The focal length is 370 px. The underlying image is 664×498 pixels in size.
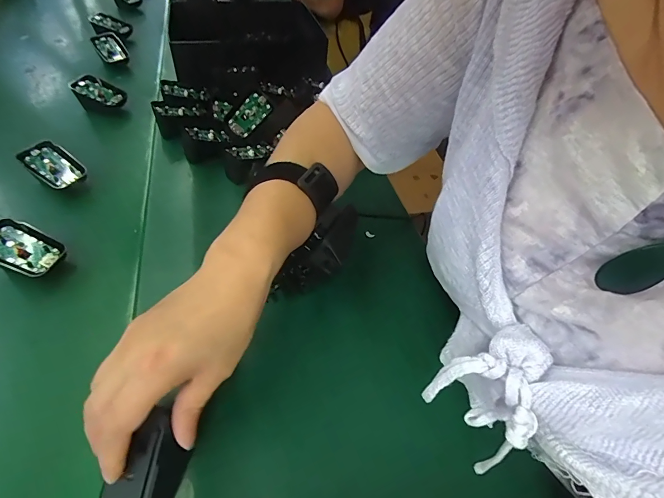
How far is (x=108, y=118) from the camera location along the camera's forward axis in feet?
1.781

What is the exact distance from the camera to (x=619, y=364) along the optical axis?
163 millimetres

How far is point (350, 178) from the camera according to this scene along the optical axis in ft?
1.126

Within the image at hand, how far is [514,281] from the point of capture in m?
0.196

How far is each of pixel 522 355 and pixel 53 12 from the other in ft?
3.807

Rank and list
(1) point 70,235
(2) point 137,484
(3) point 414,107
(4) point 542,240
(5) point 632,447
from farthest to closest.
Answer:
(1) point 70,235, (3) point 414,107, (2) point 137,484, (4) point 542,240, (5) point 632,447

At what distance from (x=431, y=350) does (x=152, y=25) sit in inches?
36.79

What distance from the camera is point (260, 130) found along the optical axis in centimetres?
48.5

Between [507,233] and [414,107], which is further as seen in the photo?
[414,107]

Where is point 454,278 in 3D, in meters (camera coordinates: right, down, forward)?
(0.078, 0.019, 0.240)

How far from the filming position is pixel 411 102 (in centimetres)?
27.8

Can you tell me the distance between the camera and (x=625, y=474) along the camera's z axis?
15.8cm

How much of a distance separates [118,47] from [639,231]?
0.738 metres

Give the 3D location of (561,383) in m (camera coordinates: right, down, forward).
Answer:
(0.102, 0.060, 0.168)

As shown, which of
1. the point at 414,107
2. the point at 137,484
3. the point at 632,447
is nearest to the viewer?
the point at 632,447

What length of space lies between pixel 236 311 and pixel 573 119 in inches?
7.98

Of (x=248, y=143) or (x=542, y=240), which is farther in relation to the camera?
(x=248, y=143)

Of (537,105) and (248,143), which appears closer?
(537,105)

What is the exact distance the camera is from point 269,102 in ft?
1.603

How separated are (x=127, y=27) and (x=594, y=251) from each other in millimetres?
831

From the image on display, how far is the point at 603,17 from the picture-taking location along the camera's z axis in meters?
0.165

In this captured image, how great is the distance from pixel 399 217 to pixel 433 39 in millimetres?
206

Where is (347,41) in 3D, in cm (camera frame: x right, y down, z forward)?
(4.2, -56.6, 101.7)
